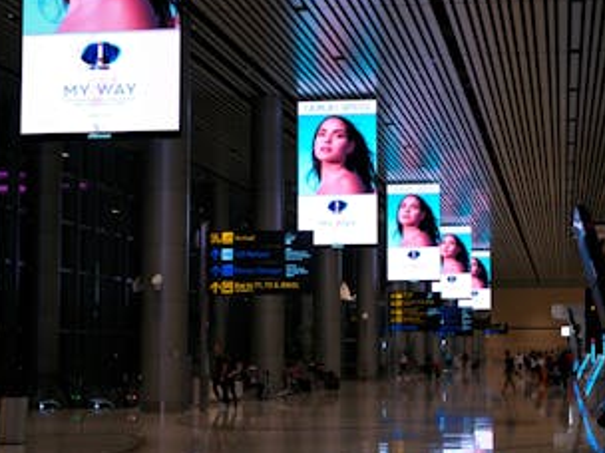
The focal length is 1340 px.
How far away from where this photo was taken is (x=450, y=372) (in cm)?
7875

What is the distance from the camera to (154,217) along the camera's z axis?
97.6 feet

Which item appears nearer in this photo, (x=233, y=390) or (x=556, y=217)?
(x=233, y=390)

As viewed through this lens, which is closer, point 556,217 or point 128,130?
point 128,130

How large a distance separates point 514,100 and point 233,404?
34.1 feet

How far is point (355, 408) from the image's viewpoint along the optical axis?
30667 millimetres

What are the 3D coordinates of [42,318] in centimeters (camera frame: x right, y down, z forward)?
(-680, 242, 3533)

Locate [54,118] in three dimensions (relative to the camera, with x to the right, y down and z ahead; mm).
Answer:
(-2588, -1136, 14013)

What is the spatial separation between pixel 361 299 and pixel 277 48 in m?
27.8

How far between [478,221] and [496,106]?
3009cm

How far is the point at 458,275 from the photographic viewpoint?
155 ft

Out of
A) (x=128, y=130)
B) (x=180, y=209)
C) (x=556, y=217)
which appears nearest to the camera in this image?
(x=128, y=130)

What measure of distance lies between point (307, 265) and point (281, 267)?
88 centimetres

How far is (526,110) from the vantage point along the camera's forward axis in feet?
115

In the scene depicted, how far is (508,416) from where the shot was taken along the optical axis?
2743 centimetres

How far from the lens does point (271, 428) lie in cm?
2307

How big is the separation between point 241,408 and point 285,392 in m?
7.11

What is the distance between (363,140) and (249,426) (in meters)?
8.03

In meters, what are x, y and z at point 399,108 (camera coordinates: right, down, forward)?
(2.62, -3.21, 36.10)

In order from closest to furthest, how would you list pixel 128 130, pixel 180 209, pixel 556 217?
pixel 128 130 → pixel 180 209 → pixel 556 217

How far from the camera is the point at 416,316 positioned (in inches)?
2039

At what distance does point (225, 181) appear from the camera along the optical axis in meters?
52.5

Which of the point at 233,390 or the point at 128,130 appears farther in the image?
the point at 233,390
